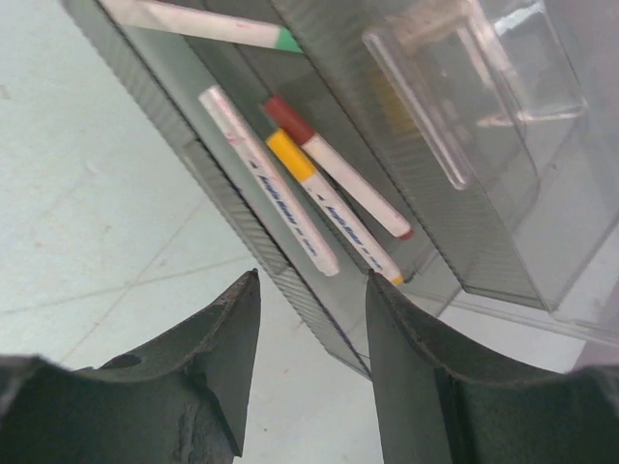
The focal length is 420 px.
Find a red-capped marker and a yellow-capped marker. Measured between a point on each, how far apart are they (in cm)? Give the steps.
Red-capped marker: at (280, 111), depth ~ 22.4 cm
Yellow-capped marker: at (280, 144), depth ~ 22.7 cm
Difference in the image plane ~ 1.7 cm
Depth difference = 22.7 - 22.4 = 0.3 cm
Distance = sqrt(difference in the image plane**2 + depth difference**2) = sqrt(1.7**2 + 0.3**2) = 1.7 cm
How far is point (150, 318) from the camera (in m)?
0.263
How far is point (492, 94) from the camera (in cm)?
25.1
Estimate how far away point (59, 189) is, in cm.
23.7
